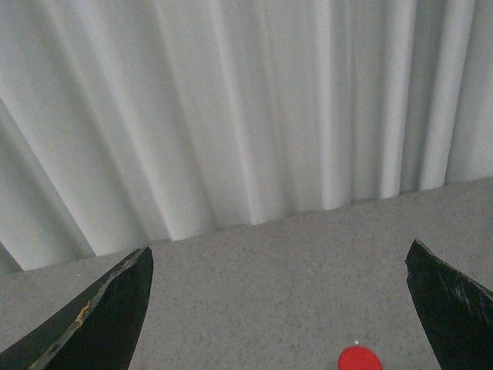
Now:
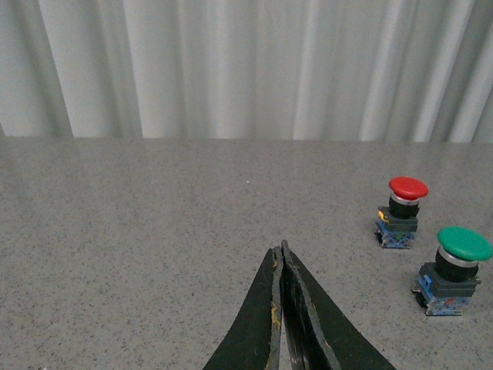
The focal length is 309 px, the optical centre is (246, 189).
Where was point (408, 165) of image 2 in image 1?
[377, 244]
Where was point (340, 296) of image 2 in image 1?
out of view
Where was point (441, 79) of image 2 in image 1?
[395, 133]
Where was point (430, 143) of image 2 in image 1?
[400, 197]
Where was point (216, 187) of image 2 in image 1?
[168, 335]
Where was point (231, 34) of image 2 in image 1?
[154, 142]
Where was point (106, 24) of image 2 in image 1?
[21, 158]
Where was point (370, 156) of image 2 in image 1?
[335, 237]
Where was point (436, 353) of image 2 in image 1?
out of view
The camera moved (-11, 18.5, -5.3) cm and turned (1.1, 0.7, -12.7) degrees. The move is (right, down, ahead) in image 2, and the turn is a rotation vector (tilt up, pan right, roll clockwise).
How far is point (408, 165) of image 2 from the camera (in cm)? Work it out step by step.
Same point in image 1: (377, 244)
Lens distortion: small
With the camera's turn undone = (377, 244) rotated by (-1.1, -0.7, 12.7) degrees = (357, 277)
Shift in y = 277 - 165 = 112 px
Pixels from centre = 277 - 189 = 88 px
Depth = (focal length * move down - pixels from centre * move ahead) / shift = (309 * 18.5 - 88 * (-5.3)) / 112 = (5716.5 - (-466.4)) / 112 = 6182.9 / 112 = 55.2 cm
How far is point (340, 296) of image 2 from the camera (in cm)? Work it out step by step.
Same point in image 1: out of view, so can't triangulate
Depth: about 28.9 cm
